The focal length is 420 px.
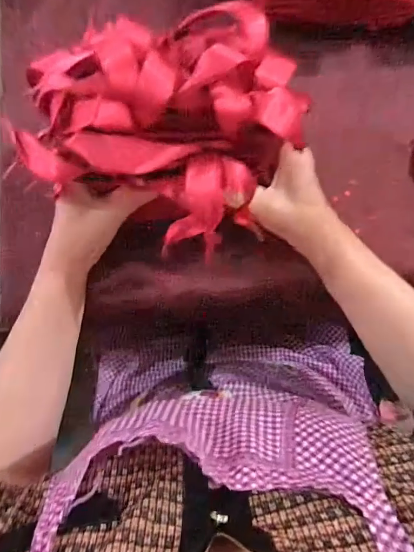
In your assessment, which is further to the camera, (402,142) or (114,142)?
(402,142)

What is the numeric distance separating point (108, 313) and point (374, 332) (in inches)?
13.90

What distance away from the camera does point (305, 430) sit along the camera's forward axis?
301mm

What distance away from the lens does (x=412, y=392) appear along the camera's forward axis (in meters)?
0.367

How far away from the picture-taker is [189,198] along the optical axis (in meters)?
0.273

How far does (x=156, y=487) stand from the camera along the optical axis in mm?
261

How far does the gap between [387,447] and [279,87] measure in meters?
0.248

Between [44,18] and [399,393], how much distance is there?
0.514 m

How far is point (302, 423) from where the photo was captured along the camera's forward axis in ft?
1.015

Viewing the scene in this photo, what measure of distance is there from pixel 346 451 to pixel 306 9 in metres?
0.399

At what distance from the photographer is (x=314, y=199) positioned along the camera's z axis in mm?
349

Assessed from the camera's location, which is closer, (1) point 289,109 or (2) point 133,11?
(1) point 289,109

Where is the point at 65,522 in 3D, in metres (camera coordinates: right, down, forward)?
(-0.083, 0.144, 0.240)

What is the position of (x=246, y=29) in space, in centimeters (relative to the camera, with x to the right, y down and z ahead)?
(2.4, -15.3, 25.9)

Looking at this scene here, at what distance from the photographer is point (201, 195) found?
10.69 inches

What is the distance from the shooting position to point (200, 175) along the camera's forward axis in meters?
0.269

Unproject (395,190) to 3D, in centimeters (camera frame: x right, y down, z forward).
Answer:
(19.0, -8.6, 42.4)

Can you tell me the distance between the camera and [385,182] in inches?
16.78

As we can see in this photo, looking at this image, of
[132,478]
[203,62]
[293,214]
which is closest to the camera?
[203,62]

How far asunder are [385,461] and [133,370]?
383mm

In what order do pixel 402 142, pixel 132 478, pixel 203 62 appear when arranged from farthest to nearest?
pixel 402 142
pixel 132 478
pixel 203 62

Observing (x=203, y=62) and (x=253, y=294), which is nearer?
(x=203, y=62)

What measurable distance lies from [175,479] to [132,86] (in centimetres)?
24.5
